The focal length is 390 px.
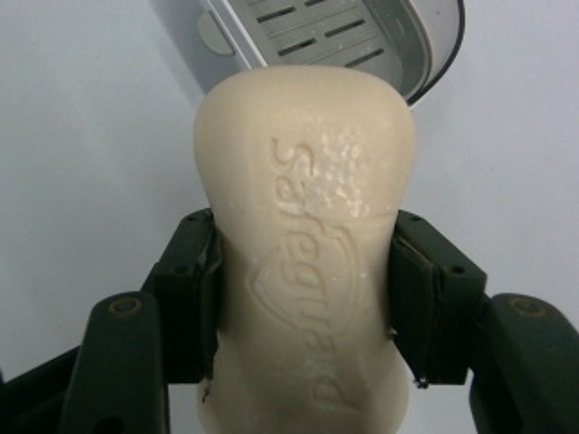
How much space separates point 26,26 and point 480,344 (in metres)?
0.224

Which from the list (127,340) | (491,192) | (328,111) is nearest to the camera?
(127,340)

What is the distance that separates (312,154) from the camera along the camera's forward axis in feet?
0.256

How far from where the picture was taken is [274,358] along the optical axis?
0.266 feet

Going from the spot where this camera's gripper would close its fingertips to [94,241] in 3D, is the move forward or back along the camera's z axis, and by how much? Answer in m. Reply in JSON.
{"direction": "forward", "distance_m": 0.065}

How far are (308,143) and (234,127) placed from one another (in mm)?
15

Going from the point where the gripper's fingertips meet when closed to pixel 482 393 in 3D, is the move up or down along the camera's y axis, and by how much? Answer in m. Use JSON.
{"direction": "down", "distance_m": 0.024}

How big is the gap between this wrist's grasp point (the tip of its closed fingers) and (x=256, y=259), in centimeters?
3.4

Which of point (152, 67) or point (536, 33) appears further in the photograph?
point (536, 33)

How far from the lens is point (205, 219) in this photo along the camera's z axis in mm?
94

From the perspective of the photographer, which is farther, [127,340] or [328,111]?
[328,111]

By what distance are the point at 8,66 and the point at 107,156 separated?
63mm

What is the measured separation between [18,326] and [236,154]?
0.156 metres

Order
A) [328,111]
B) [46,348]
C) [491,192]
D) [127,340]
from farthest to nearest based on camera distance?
1. [491,192]
2. [46,348]
3. [328,111]
4. [127,340]

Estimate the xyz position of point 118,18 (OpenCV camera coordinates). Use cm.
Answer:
(-8.4, -9.8, 18.8)

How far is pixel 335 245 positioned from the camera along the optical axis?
8.0 centimetres

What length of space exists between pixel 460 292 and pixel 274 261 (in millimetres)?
35

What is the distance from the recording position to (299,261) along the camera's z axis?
0.261ft

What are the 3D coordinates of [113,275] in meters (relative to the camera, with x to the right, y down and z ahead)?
(-0.082, 0.027, 0.177)

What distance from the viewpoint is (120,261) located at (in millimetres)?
179

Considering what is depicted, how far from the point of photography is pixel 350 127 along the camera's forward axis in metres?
0.079

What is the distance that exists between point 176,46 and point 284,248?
0.155 metres

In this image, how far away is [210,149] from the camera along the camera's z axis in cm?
8.1

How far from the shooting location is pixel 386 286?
8.8 cm

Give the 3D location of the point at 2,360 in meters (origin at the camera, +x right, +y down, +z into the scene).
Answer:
(-0.127, 0.064, 0.166)

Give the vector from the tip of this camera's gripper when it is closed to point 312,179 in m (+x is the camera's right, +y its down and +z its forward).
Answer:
(0.002, -0.014, -0.034)
